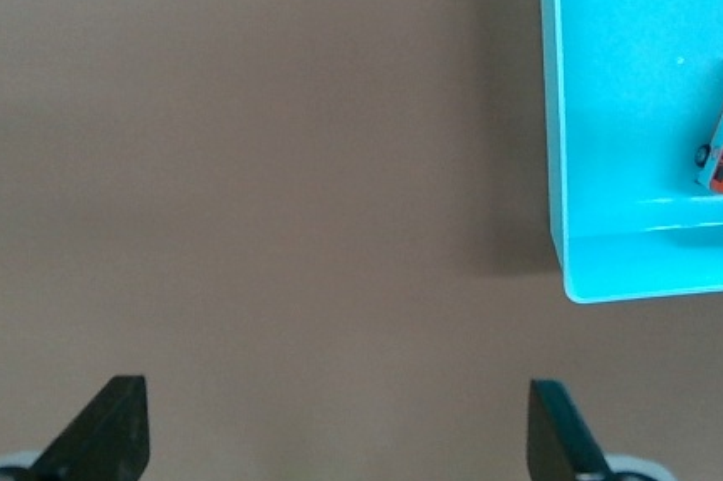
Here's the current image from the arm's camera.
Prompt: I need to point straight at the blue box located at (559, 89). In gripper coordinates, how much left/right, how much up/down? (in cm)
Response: The gripper should go 13.4 cm right and 7.4 cm up.

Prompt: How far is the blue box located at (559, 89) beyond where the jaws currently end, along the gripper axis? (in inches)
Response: 11.7 in in the pointing direction.

